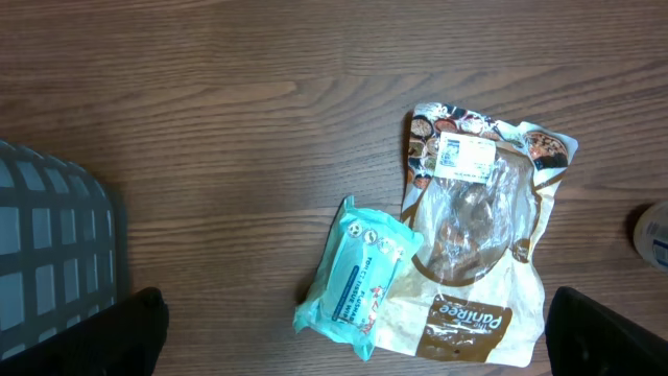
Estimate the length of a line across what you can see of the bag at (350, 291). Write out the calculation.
Actual span: about 11.6 cm
Edge pixels: (330, 337), (385, 214)
Apparent span = sqrt((385 - 330)^2 + (337 - 214)^2) = 135 px
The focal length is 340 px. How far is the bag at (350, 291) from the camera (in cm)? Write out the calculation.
Distance = focal length * actual span / apparent span = 340 * 11.6 / 135 = 29.2 cm
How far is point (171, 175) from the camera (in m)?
0.32
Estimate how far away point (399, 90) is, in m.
0.33
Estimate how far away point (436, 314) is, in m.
0.29
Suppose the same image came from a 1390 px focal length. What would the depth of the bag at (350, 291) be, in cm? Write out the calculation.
Distance = focal length * actual span / apparent span = 1390 * 11.6 / 135 = 119.4 cm
